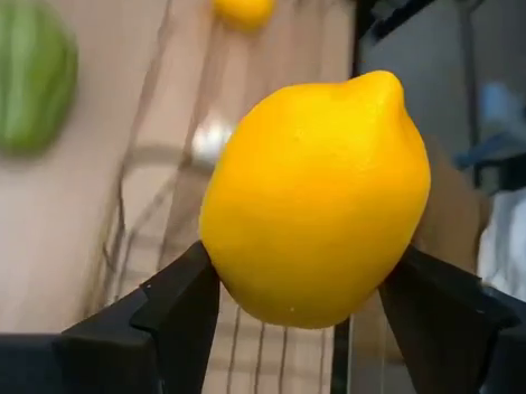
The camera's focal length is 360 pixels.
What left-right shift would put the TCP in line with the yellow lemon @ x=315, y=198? Right: 1 millimetre
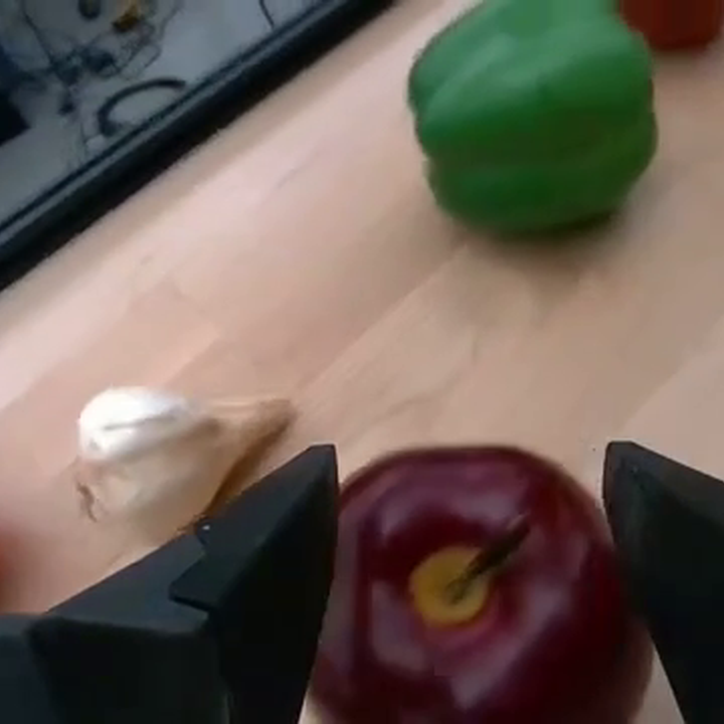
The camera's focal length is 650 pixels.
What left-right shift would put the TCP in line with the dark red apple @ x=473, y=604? Right: 1 millimetre
